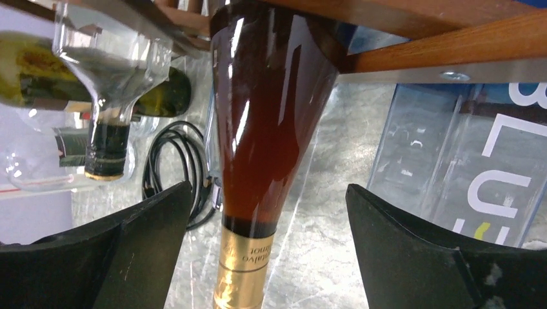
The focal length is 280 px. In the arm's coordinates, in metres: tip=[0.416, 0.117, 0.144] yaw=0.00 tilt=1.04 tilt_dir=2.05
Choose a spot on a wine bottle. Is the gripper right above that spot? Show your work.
Wine bottle: pixel (40, 86)
Going straight down, the gripper lands at: (267, 188)
Error right in the picture: about -0.253 m
Error up in the picture: about 0.085 m
Picture right, in the arm's axes = (cos(yaw), sin(yaw)) = (cos(0.00), sin(0.00)) = (1.000, 0.000)
Picture up, in the arm's axes = (-sin(yaw), cos(yaw)) = (0.000, 1.000)
Move = error right * picture right + error up * picture up = -0.253 * (1.000, 0.000) + 0.085 * (0.000, 1.000) = (-0.253, 0.085) m
Target = tip + move = (0.416, 0.117) + (-0.253, 0.085) = (0.163, 0.202) m
Distance to move = sqrt((-0.253)^2 + 0.085^2) = 0.267 m
Lined up (within 0.02 m)? 0.267 >= 0.02, so no
